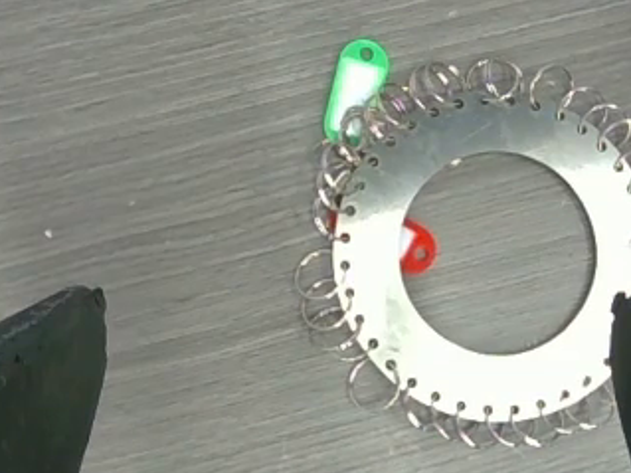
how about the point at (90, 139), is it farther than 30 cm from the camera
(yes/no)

yes

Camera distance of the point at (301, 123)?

about 36.8 cm

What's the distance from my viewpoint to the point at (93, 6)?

about 37.2 cm

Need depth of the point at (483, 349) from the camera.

about 36.2 cm

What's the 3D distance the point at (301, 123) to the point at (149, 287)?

about 9.4 cm

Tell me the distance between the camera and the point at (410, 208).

about 36.7 cm

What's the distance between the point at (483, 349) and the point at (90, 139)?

about 18.9 cm

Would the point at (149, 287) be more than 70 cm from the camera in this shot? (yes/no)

no

